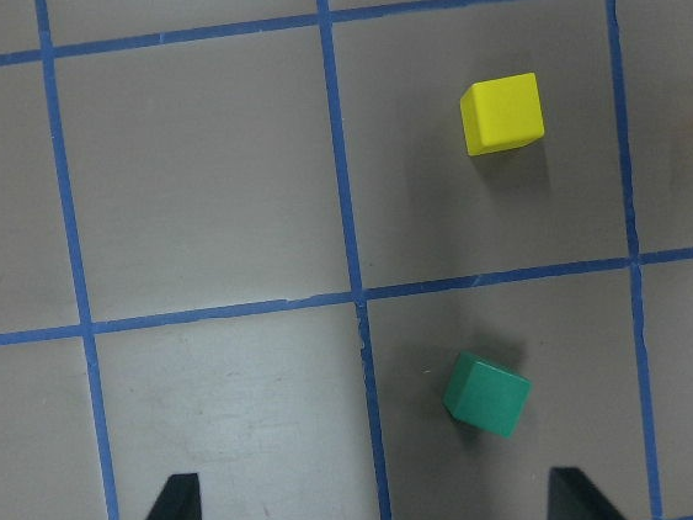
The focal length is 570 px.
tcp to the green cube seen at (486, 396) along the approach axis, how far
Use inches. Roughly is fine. Around 11 inches.
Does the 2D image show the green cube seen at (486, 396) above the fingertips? Yes.
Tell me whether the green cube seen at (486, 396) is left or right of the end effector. Right.
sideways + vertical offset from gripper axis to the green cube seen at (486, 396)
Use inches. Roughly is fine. 4 inches to the right and 3 inches down.
